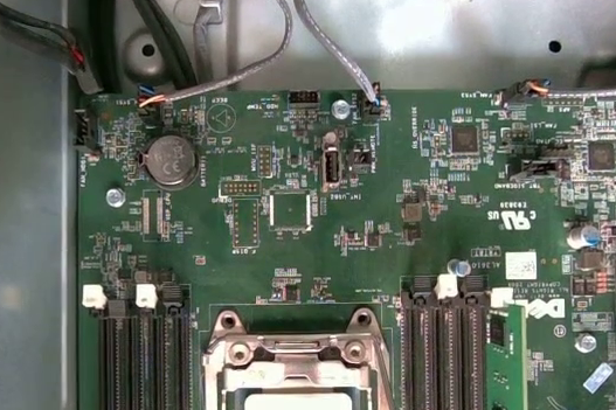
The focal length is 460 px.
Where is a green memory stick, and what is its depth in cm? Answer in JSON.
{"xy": [506, 403], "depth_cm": 17.0}
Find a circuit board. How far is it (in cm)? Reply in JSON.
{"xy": [378, 206], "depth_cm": 19.3}
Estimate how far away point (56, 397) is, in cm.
17.8
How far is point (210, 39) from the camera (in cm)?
21.1
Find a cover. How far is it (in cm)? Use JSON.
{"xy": [289, 374], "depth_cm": 18.4}
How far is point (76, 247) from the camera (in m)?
0.192
